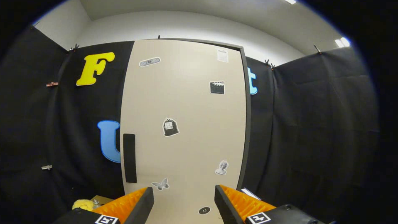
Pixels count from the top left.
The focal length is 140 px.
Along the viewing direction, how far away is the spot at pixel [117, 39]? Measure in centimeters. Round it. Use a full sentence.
The spot at pixel [117, 39] is at a depth of 80 centimeters.
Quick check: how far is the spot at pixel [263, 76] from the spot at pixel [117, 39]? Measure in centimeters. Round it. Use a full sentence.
The spot at pixel [263, 76] and the spot at pixel [117, 39] sit about 127 centimeters from each other.
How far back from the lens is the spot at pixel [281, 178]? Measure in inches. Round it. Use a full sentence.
Looking through the camera, the spot at pixel [281, 178] is about 33 inches away.
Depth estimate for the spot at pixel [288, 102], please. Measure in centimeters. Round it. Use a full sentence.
The camera is separated from the spot at pixel [288, 102] by 96 centimeters.
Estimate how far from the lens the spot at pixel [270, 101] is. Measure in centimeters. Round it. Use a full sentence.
Looking through the camera, the spot at pixel [270, 101] is about 108 centimeters away.
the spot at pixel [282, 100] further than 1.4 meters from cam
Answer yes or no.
No.
